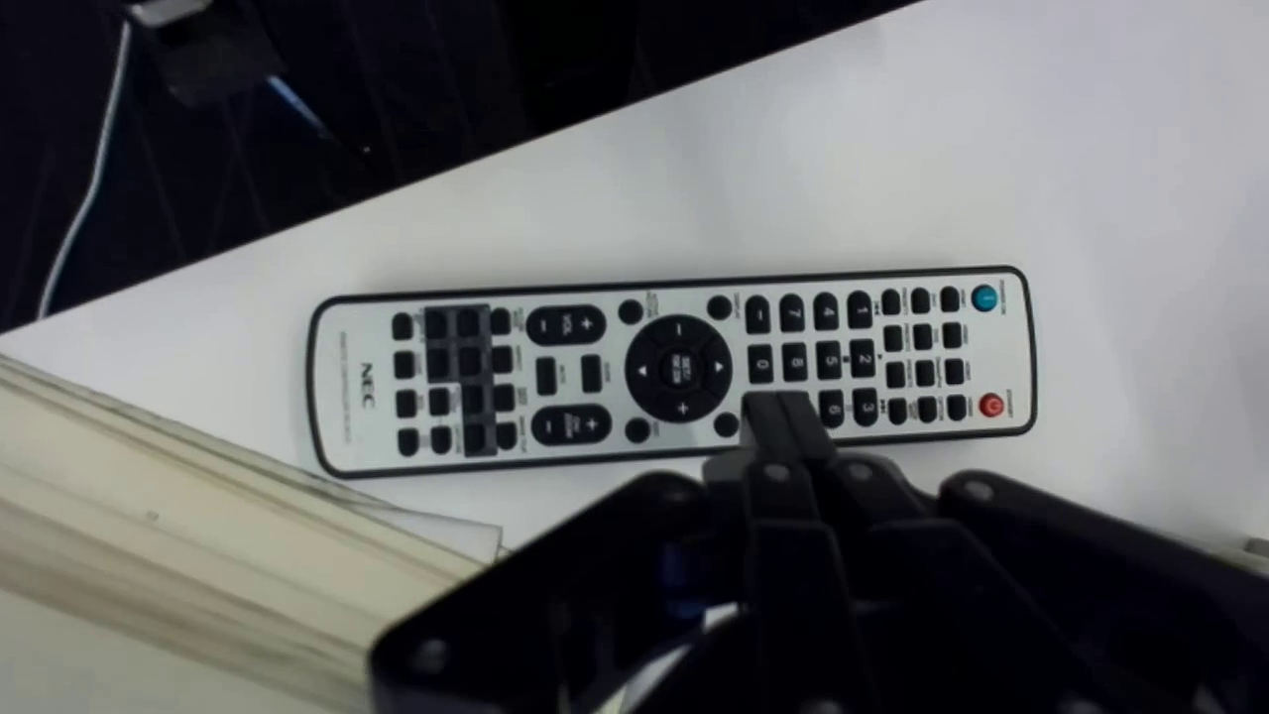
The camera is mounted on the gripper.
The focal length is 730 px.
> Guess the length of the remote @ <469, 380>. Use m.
0.209 meters
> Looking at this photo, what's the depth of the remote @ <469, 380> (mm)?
197 millimeters
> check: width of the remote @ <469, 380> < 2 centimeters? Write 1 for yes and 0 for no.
0
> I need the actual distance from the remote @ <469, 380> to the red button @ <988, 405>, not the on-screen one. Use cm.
15.0 centimeters
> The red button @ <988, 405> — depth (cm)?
21.5 centimeters
